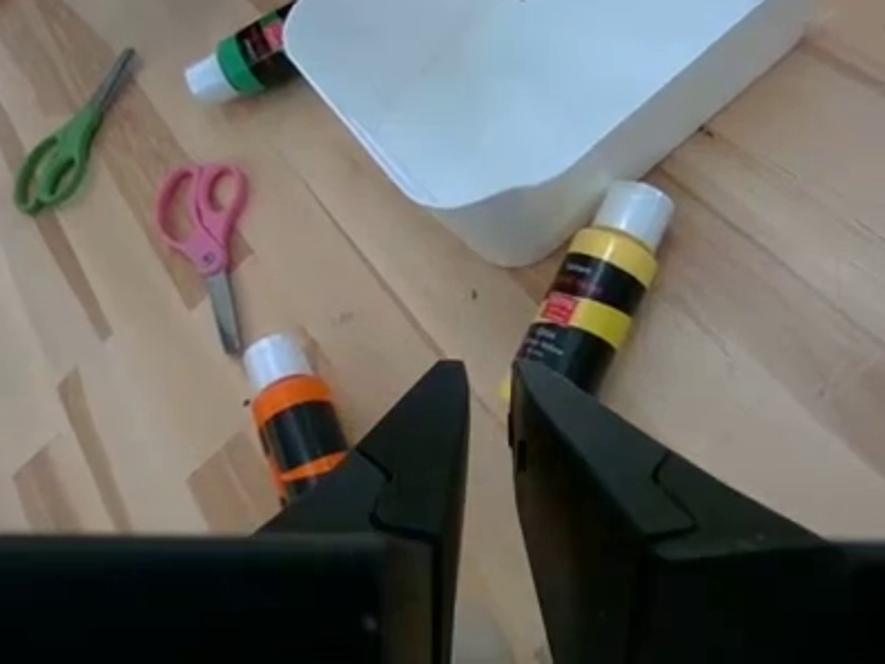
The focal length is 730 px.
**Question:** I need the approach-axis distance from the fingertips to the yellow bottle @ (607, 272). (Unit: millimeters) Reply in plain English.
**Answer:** Around 154 mm to go.

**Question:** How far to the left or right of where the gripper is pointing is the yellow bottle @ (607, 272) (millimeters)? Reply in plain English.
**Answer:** 58 mm right, approximately.

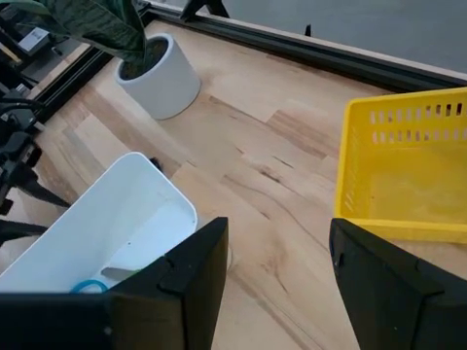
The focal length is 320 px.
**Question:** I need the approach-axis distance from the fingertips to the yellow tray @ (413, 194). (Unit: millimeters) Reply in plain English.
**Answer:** Around 147 mm to go.

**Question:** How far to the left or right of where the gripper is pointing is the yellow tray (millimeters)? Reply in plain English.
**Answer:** 126 mm right, approximately.

